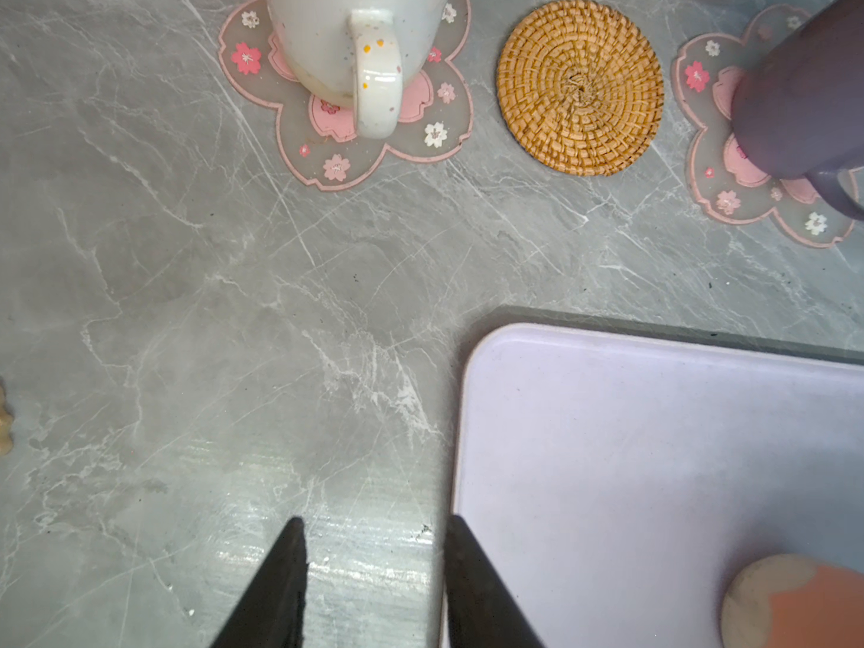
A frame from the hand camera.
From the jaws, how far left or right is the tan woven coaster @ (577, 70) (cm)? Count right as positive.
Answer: 12.5
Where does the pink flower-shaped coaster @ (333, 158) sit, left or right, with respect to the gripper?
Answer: left
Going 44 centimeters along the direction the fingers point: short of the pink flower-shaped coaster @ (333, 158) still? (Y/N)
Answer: N.
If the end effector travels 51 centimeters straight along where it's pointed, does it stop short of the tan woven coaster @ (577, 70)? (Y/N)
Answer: N.
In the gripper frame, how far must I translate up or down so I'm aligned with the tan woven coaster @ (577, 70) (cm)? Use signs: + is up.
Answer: 10.3
